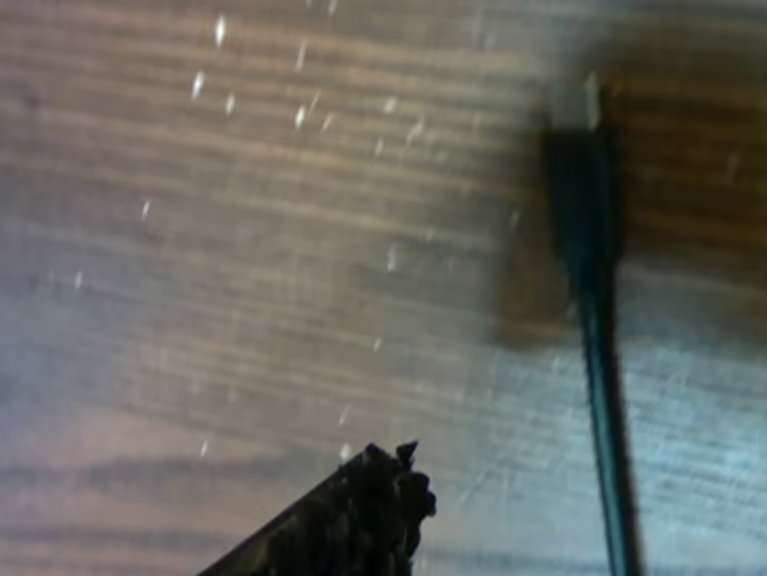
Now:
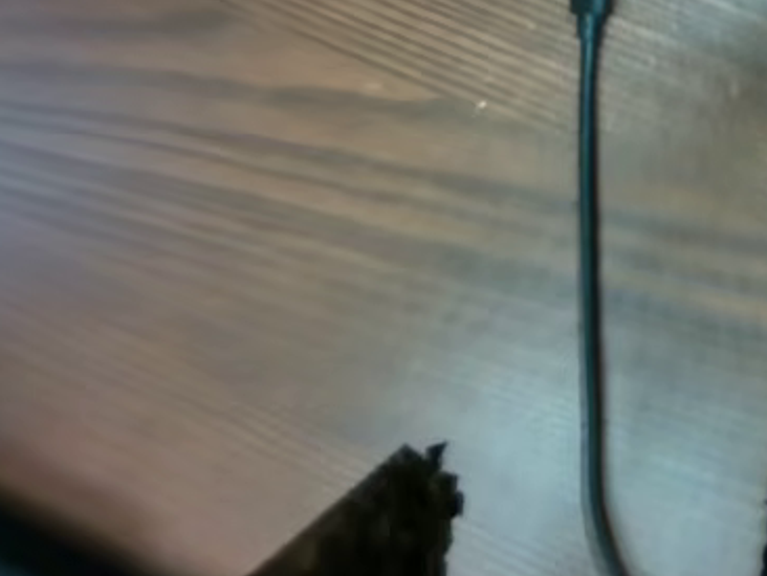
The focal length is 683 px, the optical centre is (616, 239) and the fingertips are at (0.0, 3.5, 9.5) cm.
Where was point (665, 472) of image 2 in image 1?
out of view
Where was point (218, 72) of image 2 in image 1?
[12, 458]
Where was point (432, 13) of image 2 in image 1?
[247, 351]
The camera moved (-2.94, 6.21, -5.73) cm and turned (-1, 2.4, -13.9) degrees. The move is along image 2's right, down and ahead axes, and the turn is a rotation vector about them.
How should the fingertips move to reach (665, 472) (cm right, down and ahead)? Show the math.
In image 1: out of view, so can't triangulate
Estimated depth ≈ 20.0 cm
Right of the camera = (x − centre x) × depth ÷ focal length = (665 − 616) × 20.0 ÷ 683 = 1.4 cm
Down from the camera = (y − centre y) × depth ÷ focal length = (472 − 239) × 20.0 ÷ 683 = 6.8 cm
Offset = (right, down, depth) − fingertips = (1.4, 6.8, 20.0) − (0.0, 3.5, 9.5) = (1.4, 3.3, 10.5) cm
Between the fingers? no
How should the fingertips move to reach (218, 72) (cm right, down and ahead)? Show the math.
In image 1: (12, 458)
Lens distortion: small
Without the rotation = (12, 458) rotated by (1, -2.4, 13.9) degrees = (-74, 293)
Parallax in x = -74 − 218 = -292 px
Pixels from centre = -74 − 616 = -690 px
Depth = (focal length × move right − pixels from centre × move ahead) ÷ parallax = (683 × (-2.94) − (-690) × (-5.73)) ÷ (-292) = (-2008.02 − 3953.7) ÷ (-292) = -5961.72 ÷ (-292) = 20.4 cm
Right of the camera ≈ -12.0 cm
Down from the camera ≈ -5.1 cm
Offset = (right, down, depth) − fingertips = (-12.0, -5.1, 20.4) − (0.0, 3.5, 9.5) = (-12.0, -8.6, 10.9) cm
Between the fingers? no
